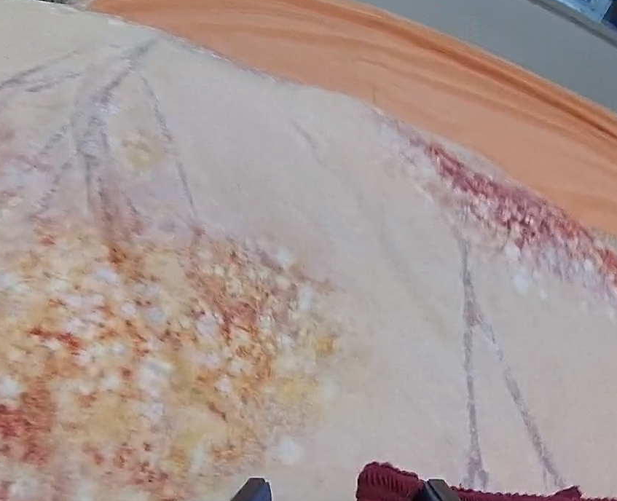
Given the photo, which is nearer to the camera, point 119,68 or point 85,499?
point 85,499

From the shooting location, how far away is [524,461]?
20.7 cm

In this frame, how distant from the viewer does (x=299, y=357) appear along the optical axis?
7.96 inches

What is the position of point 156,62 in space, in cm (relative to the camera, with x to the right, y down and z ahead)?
(-8.5, -10.9, 28.7)

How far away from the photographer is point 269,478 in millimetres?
167

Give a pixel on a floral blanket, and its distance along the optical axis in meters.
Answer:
[122,263], 0.194 meters

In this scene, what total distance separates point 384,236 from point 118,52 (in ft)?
0.598

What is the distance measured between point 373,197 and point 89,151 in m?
0.136

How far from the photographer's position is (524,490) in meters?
0.197

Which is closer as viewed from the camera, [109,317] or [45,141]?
[109,317]

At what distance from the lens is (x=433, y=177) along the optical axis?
29.3cm

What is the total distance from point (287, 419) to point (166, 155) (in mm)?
127

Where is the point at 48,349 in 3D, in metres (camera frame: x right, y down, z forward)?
(-0.085, 0.029, 0.161)

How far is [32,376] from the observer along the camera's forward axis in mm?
153

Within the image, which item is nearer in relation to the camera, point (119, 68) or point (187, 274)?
point (187, 274)

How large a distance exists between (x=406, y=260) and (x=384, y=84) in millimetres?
577

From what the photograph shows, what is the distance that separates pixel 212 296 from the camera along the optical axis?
20.1 centimetres

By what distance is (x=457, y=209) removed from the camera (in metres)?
0.284

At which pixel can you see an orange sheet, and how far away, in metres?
[452,68], 0.927 metres
